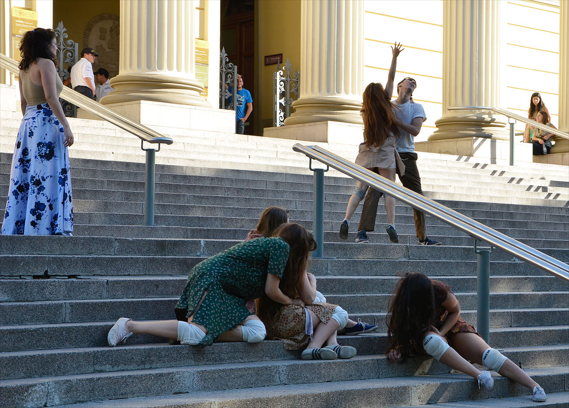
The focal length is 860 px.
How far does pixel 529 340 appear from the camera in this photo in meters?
6.38

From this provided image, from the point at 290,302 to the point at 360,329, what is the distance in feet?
2.21

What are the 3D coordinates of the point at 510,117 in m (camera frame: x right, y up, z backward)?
(3.97, 1.51, -15.00)

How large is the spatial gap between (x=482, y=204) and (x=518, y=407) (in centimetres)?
587

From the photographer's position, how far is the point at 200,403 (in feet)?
14.0

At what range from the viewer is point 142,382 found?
4.44 meters

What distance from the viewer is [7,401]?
4020 mm

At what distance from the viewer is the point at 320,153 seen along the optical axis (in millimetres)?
7047

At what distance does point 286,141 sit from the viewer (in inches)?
476

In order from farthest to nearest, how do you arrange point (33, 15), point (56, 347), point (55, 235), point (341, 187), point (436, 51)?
point (436, 51), point (33, 15), point (341, 187), point (55, 235), point (56, 347)

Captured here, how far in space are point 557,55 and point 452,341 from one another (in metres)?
20.1

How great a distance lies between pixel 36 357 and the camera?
4391mm

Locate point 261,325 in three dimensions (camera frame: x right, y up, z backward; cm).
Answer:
(-14, -72, -510)

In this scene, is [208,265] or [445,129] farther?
[445,129]

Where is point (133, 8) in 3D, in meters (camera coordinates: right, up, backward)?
(-2.17, 2.80, -12.25)

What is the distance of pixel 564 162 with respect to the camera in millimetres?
17453

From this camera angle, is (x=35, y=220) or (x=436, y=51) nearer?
(x=35, y=220)

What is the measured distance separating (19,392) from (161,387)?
2.48ft

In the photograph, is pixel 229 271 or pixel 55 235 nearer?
pixel 229 271

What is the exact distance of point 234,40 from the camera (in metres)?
21.1

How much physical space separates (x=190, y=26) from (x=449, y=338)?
822 centimetres

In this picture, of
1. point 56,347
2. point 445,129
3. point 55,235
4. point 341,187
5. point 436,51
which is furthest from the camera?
point 436,51

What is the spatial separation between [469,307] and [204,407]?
10.4 feet
